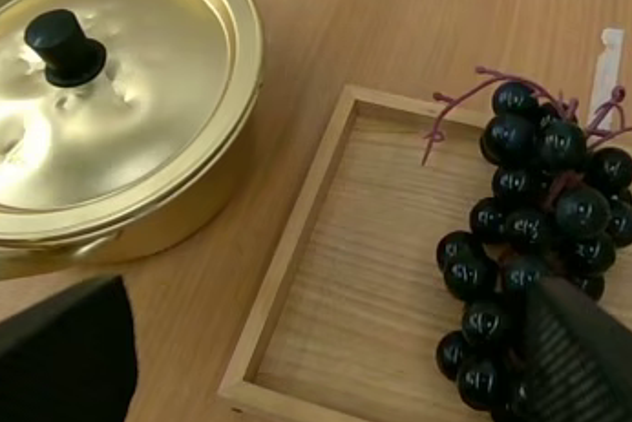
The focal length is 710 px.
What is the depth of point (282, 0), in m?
0.431
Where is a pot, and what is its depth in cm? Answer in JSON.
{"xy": [64, 108], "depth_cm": 30.1}
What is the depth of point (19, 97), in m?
0.307
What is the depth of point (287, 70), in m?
0.402
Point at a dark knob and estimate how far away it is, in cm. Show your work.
Location: (72, 55)
Edge pixels: (35, 21), (90, 79)
Size in the image = sqrt((90 - 35)**2 + (79 - 21)**2) = 80 px
True size ~ 3.2 cm
Distance from the camera = focal length * true size / size in the image = 710 * 3.2 / 80 = 28.4 cm
